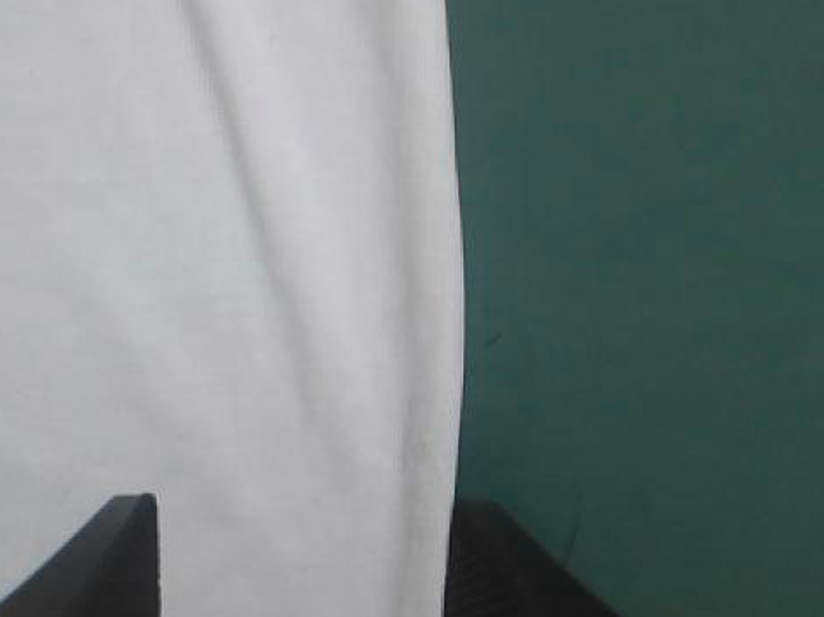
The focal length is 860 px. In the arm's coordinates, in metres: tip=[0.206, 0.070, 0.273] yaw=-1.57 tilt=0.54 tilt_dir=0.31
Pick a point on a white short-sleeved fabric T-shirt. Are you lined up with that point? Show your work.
White short-sleeved fabric T-shirt: pixel (98, 223)
Going straight down, the gripper lands at: (390, 503)
Error right in the image ≈ -0.114 m
Error up in the image ≈ 0.105 m
Image right, in the arm's axes = (cos(yaw), sin(yaw)) = (cos(-1.57), sin(-1.57)) = (0.001, -1.000)
Image up, in the arm's axes = (-sin(yaw), cos(yaw)) = (1.000, 0.001)
Move = error right × image right + error up × image up = -0.114 × (0.001, -1.000) + 0.105 × (1.000, 0.001) = (0.105, 0.114) m
Goal = tip + move = (0.206, 0.070) + (0.105, 0.114) = (0.311, 0.184) m
Length of the move = √(0.105² + 0.114²) = 0.155 m
Lined up (within 0.02 m)? 0.155 ≥ 0.02, so no
